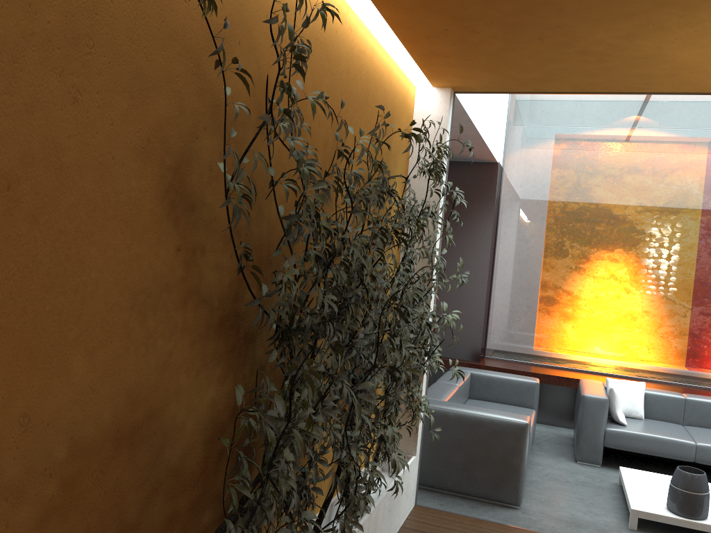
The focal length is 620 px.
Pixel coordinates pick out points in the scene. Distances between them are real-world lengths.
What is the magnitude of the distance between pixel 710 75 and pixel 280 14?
2.64 m

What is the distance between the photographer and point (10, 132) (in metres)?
1.28

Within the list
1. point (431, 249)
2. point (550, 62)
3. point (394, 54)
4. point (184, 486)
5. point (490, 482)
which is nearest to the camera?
point (184, 486)

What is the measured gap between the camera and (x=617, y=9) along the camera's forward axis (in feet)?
9.11

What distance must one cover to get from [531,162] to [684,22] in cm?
483

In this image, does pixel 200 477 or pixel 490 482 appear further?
pixel 490 482

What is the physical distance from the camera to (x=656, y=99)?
7194mm

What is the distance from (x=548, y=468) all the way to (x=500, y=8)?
4.21 m

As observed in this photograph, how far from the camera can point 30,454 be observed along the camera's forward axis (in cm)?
141

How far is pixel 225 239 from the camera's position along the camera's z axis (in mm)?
2125

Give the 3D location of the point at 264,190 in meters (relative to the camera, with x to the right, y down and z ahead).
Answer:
(-0.35, -0.29, 2.36)

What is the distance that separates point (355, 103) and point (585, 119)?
5133 mm

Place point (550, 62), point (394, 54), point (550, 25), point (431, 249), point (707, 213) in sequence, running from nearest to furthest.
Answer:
point (550, 25)
point (550, 62)
point (431, 249)
point (707, 213)
point (394, 54)

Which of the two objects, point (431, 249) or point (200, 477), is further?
point (431, 249)

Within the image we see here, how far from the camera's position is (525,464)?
457cm

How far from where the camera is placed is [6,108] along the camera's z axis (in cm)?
127

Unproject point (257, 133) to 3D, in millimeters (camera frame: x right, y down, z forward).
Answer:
(-307, -415, 1921)

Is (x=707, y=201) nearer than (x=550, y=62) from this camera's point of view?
No

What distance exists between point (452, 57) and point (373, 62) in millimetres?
528

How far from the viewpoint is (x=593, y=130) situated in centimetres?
741

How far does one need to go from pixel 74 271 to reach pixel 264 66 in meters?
1.14

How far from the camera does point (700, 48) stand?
3158mm

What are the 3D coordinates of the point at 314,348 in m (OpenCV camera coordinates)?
(-0.16, 0.31, 2.36)
